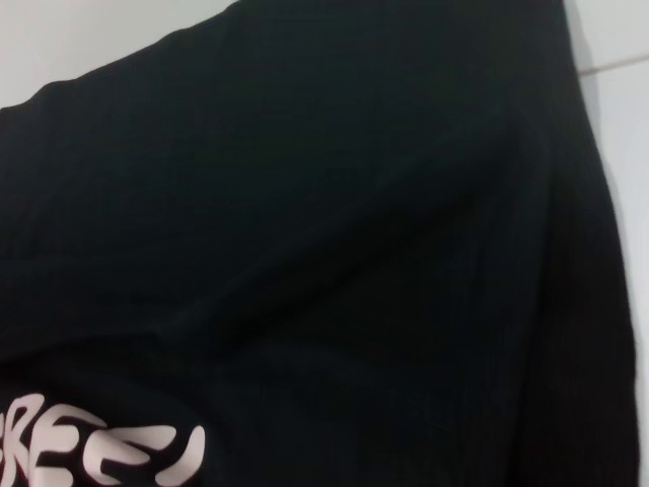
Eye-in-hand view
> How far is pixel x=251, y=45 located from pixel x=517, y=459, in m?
0.352 m
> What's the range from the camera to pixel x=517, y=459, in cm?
23.0 cm
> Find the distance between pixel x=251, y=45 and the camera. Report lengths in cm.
46.4 cm
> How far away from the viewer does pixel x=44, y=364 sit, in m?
0.367 m
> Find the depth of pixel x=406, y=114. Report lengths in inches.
13.7 in
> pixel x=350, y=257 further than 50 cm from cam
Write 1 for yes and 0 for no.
0
